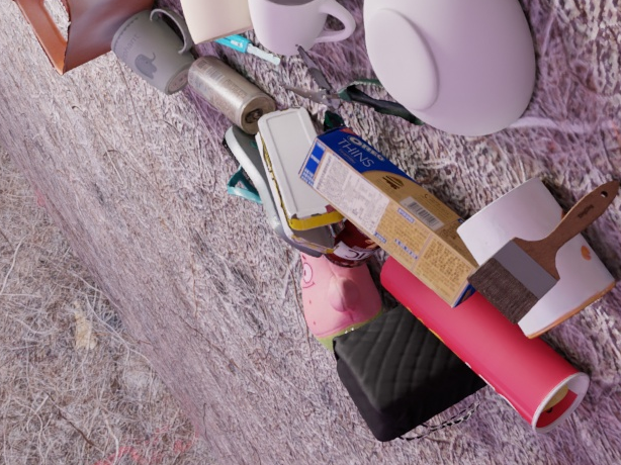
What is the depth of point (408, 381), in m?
0.926
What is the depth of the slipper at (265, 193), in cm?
108.2
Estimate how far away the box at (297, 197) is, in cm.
101.5
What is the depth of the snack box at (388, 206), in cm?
89.6
